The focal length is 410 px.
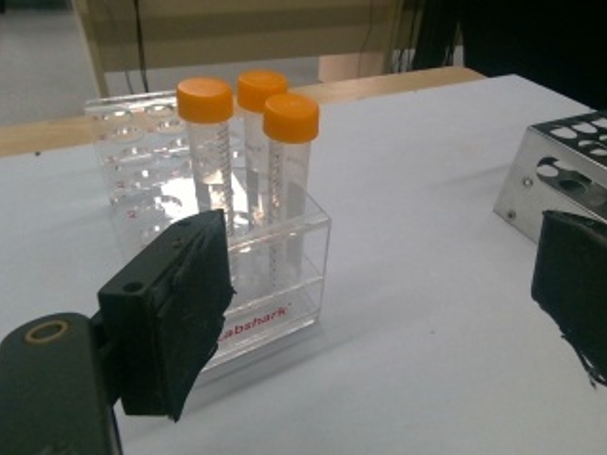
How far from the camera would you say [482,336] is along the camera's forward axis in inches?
8.65

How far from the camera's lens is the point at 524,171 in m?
0.277

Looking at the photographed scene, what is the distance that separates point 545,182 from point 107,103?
0.286 metres

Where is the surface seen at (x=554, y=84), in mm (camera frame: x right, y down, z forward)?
(709, -404, 1096)

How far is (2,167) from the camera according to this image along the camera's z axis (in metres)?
0.324

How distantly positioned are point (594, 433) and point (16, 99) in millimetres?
2383

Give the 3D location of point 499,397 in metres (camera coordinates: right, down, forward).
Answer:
(0.096, 0.083, 0.193)

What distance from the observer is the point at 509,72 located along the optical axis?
123.7cm

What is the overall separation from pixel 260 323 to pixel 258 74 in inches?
4.48

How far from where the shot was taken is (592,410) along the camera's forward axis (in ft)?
0.617

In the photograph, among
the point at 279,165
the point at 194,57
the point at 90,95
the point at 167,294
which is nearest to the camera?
the point at 167,294

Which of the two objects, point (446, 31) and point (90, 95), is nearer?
point (446, 31)

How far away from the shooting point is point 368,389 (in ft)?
0.638

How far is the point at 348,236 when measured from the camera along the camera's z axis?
280 millimetres

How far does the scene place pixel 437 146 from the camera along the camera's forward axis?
1.273ft

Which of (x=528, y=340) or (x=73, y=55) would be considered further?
(x=73, y=55)

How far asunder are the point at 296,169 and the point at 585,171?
0.629 ft
